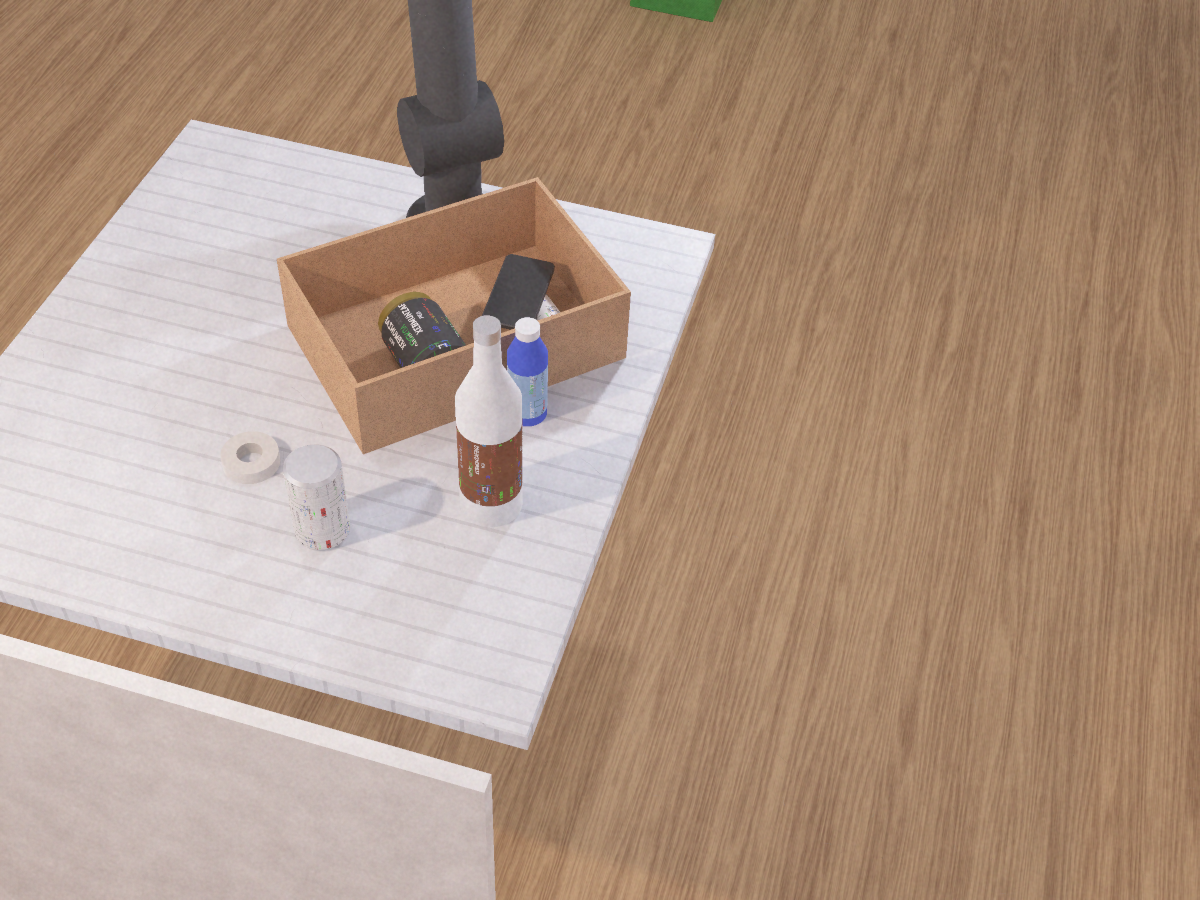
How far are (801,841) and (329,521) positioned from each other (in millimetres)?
1081

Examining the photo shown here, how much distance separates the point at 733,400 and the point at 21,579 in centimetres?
164.6

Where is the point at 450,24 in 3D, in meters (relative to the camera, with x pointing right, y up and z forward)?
(-0.187, 0.533, 1.849)

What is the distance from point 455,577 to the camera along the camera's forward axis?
1.73m

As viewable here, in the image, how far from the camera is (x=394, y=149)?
3.54 m

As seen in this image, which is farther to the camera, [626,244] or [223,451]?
[626,244]

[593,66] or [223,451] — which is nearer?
[223,451]

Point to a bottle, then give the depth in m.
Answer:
[489, 433], 1.657 m

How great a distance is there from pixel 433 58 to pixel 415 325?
340 millimetres

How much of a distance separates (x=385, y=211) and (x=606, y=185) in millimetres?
1382

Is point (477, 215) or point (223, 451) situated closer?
point (223, 451)

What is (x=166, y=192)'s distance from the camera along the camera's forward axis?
2.17 meters

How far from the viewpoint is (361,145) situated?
354.1 cm

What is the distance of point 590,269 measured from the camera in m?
1.97

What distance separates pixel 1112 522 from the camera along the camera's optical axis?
112.46 inches

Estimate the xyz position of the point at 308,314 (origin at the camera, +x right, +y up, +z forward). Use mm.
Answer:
(-365, 170, 1851)

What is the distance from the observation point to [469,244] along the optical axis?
2.06 meters

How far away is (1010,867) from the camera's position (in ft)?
7.78
